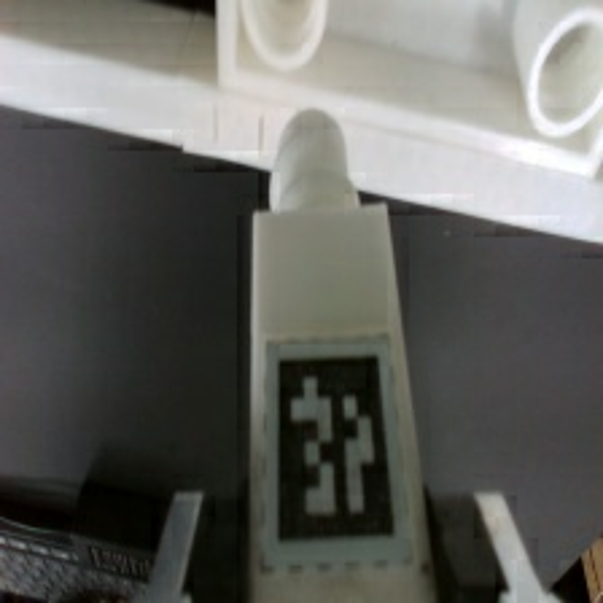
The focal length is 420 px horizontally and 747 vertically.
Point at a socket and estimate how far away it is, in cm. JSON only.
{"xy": [278, 28], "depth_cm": 16.7}
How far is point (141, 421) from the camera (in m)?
0.347
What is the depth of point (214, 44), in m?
0.189
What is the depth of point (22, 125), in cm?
22.8
